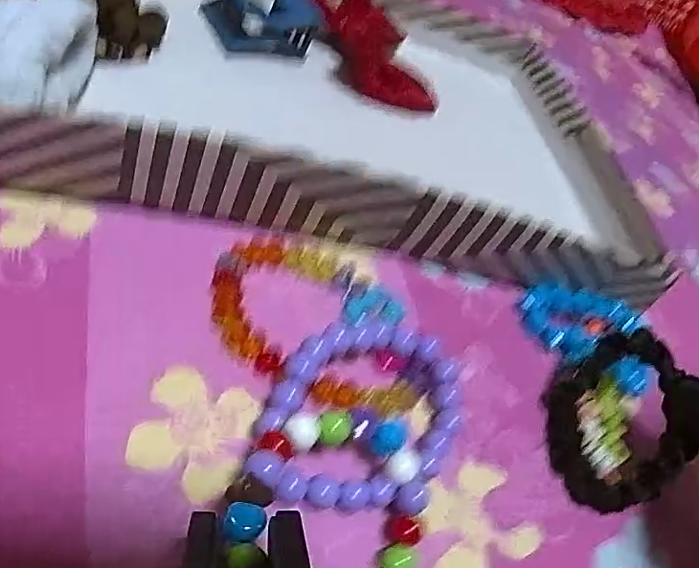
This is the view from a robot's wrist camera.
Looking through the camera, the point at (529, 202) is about 31 centimeters away.
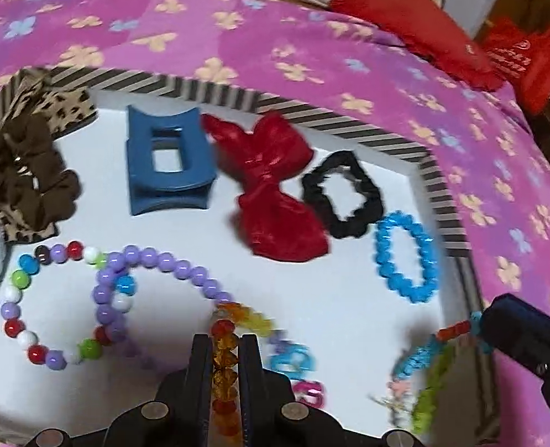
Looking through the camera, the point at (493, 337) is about 13 centimeters away.
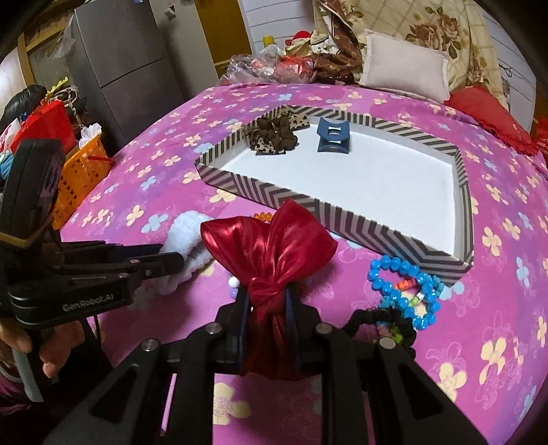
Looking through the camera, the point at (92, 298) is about 8 centimeters away.
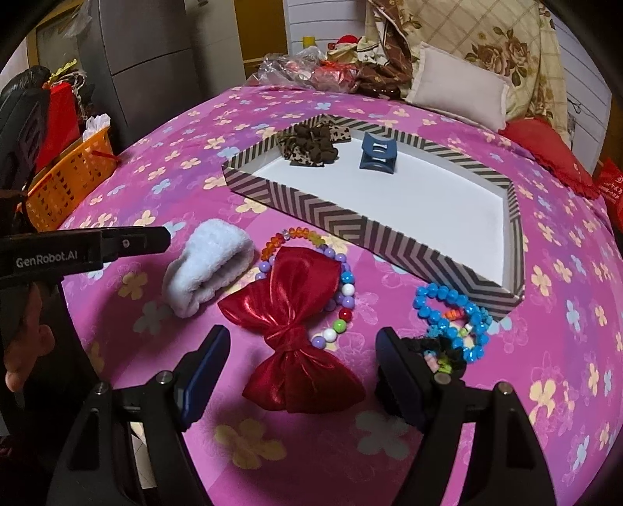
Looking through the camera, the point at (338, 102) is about 53 centimeters away.
